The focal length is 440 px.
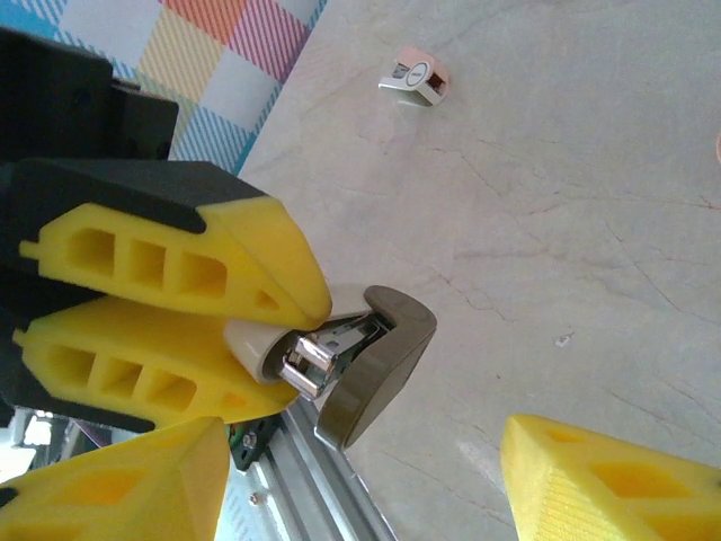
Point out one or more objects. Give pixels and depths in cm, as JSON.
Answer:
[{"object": "mini stapler", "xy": [361, 361], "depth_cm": 10.4}]

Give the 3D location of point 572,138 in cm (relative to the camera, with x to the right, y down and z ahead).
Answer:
(13.2, -8.1, 26.7)

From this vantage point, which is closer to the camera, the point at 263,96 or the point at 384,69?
the point at 384,69

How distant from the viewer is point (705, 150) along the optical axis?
0.213m

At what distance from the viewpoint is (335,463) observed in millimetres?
336

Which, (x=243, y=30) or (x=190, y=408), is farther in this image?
(x=243, y=30)

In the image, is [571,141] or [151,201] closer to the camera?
[151,201]

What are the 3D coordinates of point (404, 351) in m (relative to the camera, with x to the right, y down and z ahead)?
(0.013, 0.020, 0.114)

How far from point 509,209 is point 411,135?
13.1cm

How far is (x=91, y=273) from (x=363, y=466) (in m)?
0.266

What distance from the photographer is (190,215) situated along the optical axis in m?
0.094

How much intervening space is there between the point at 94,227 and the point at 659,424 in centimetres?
23.1

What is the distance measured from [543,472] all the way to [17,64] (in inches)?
5.77

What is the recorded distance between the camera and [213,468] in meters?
0.085

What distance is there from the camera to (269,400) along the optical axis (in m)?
0.112

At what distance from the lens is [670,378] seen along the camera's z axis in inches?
7.80

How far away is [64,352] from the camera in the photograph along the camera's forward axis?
10.8 cm

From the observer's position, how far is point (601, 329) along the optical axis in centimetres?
22.5
